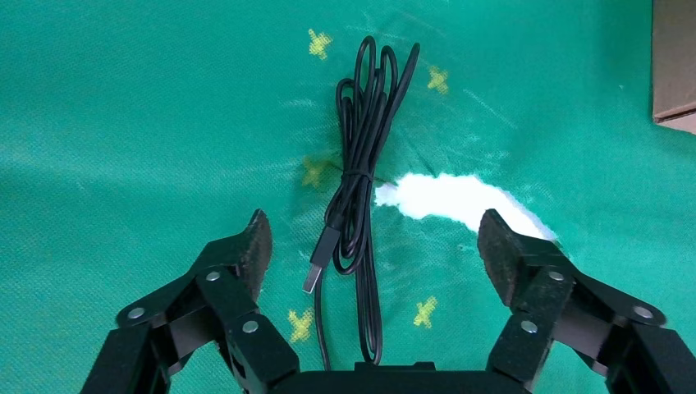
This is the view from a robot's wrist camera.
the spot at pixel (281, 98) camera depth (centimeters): 17.8
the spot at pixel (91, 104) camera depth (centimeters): 16.0
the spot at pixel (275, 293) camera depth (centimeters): 16.8
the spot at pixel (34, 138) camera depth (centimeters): 15.4
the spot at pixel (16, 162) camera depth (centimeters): 15.1
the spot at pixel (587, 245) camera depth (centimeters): 20.6
